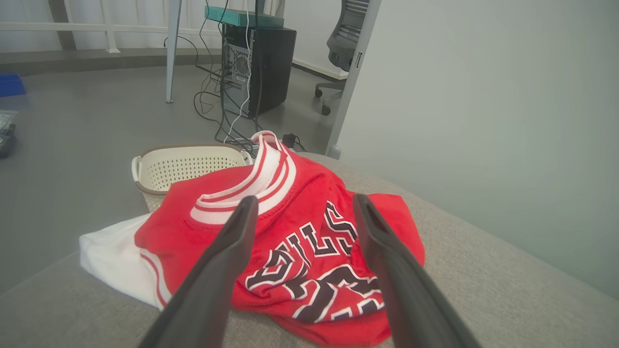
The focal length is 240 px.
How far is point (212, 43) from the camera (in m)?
2.25
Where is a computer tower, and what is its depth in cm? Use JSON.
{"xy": [272, 40], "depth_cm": 124.1}
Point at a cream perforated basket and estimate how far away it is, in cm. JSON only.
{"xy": [168, 165], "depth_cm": 76.0}
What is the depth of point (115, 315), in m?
0.16
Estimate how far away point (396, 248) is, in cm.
7.3
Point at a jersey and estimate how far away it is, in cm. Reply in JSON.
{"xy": [306, 283], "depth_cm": 17.4}
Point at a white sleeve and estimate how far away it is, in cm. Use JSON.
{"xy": [110, 259], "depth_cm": 18.2}
